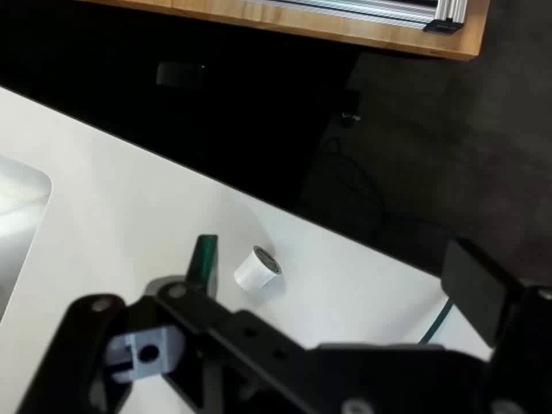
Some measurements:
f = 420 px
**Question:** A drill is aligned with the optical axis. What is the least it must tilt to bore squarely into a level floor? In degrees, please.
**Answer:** approximately 7°

